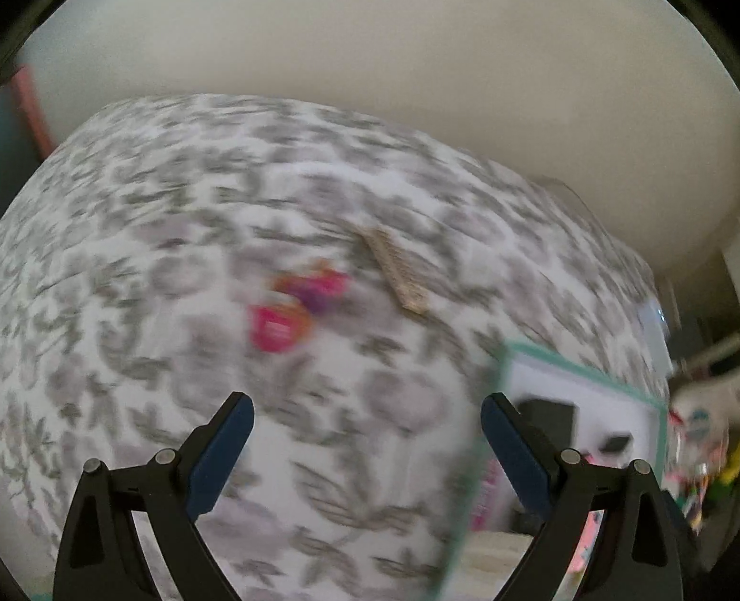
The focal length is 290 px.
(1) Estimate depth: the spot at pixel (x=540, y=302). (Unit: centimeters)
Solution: About 26 cm.
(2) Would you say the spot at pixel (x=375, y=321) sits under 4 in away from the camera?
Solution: No.
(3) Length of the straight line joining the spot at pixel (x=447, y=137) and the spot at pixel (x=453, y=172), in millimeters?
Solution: About 104 mm.
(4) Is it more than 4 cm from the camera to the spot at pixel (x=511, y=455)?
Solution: Yes.
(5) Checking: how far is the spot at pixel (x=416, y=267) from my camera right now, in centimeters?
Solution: About 26 cm.
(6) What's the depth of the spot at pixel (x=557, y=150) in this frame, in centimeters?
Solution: About 33 cm.
